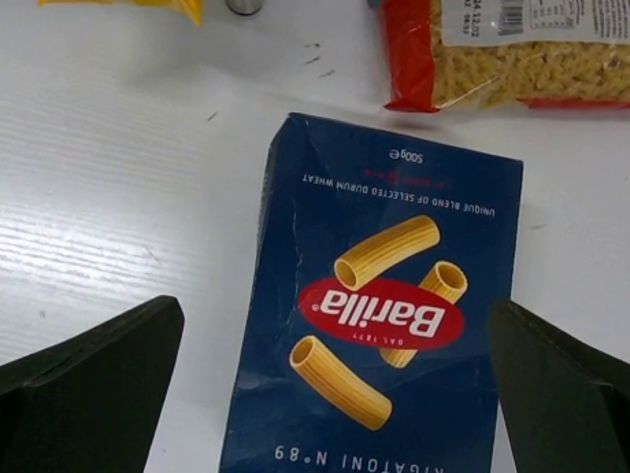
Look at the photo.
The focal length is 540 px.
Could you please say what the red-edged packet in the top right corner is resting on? The red-edged packet is on a white surface.
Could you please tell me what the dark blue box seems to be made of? Thin cardboard
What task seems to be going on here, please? Picking up a pasta box
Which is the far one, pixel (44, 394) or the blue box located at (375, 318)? blue box located at (375, 318)
